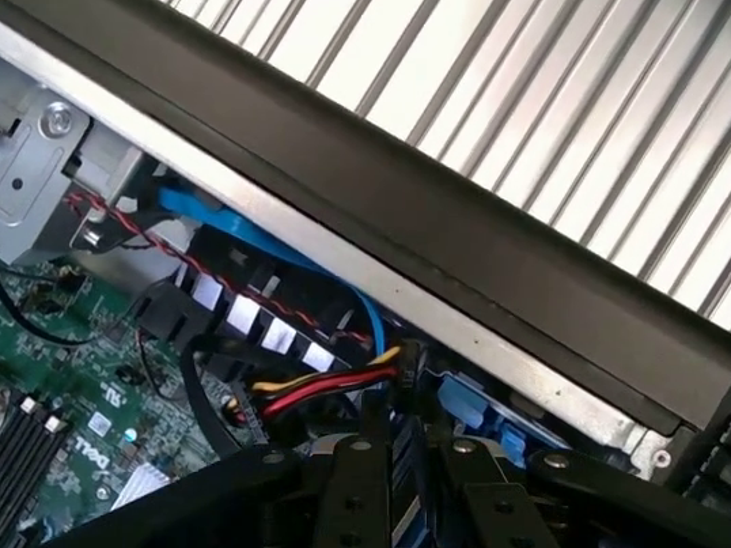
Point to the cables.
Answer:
[322,384]

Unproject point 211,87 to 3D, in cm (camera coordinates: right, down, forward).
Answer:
(-5.2, -6.2, 17.7)

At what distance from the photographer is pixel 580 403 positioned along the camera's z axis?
158mm

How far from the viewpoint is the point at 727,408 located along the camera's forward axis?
29.8 cm

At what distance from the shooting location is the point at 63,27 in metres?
0.186

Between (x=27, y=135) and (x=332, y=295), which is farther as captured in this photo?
(x=27, y=135)

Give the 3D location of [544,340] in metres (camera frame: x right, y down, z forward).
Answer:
(0.053, 0.020, 0.160)

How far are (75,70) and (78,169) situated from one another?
9.6 centimetres

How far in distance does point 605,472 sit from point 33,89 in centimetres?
30.2

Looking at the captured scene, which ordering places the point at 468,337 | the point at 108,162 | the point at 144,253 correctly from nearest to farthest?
the point at 468,337 → the point at 108,162 → the point at 144,253

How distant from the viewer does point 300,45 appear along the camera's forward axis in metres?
0.357

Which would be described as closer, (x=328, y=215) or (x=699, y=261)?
(x=328, y=215)

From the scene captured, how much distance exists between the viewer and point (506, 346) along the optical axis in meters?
0.162

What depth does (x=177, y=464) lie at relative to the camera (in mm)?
333

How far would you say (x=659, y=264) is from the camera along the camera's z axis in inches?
12.76

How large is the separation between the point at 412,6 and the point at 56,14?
23.2 cm

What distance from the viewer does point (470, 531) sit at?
0.276 ft

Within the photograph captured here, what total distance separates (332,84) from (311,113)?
195 mm
